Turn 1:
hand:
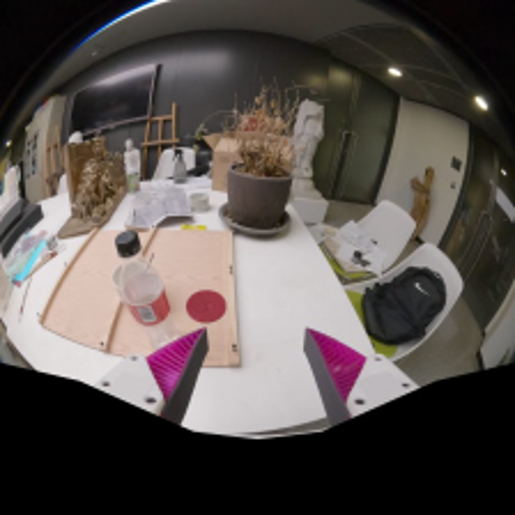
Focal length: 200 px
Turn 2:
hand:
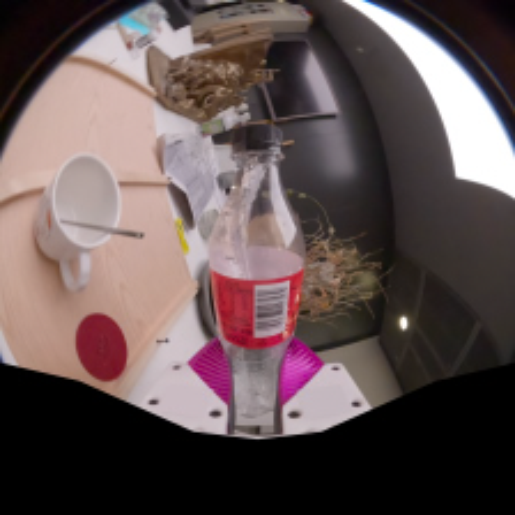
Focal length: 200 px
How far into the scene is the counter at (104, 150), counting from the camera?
Approx. 8.3in.
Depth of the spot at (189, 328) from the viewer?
Approx. 16.3in.
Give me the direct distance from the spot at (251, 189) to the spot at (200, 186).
Approx. 23.5in.
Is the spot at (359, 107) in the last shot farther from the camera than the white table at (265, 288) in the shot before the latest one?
Yes.
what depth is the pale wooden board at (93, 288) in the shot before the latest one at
Approx. 15.2in.
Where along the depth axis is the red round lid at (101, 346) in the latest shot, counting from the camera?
Approx. 6.6in.
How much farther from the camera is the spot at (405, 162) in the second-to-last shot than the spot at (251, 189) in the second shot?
99.2in.
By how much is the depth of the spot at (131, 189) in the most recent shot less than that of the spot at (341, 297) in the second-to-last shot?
8.1in.
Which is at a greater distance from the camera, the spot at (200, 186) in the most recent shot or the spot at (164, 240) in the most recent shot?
The spot at (200, 186) in the most recent shot.
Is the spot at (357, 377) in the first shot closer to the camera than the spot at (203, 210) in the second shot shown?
Yes.
